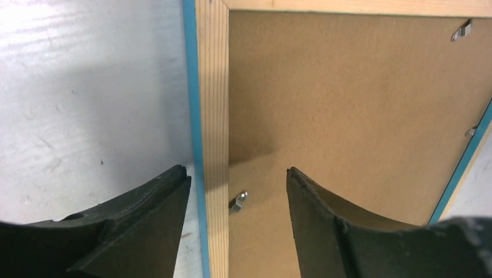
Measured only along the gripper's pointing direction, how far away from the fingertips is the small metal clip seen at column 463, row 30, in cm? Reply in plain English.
The small metal clip seen at column 463, row 30 lies ahead of the gripper tips, along the gripper axis, by 11.2 cm.
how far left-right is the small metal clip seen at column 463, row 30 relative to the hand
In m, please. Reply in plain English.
The side offset from the fingertips to the small metal clip seen at column 463, row 30 works out to 0.176 m right.
